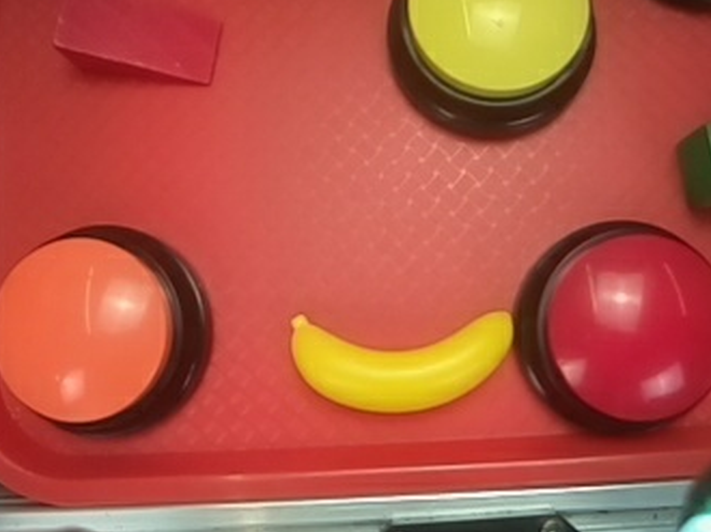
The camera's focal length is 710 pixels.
**Question:** I need the actual distance from the red button at <634, 324> to pixel <397, 457>, not the on-screen one. In cm, please. Digits only.
**Answer:** 10.5

**Question:** Compute the depth of the red tray at <324, 162> in camera coordinates. In cm, please. Digits only.
**Answer:** 30.5

**Question:** Find the depth of pixel <149, 95>. In cm, please. Digits only.
**Answer:** 31.6

**Question:** How far from the camera would you say pixel <106, 246> is in cm? Digits only.
**Answer:** 27.7

**Question:** Under 60 centimetres from the camera, the red wedge block at <141, 39>? Return a boolean.
**Answer:** True

**Question:** Need depth of the red button at <634, 324> from the camera. In cm, please. Digits only.
**Answer:** 25.2

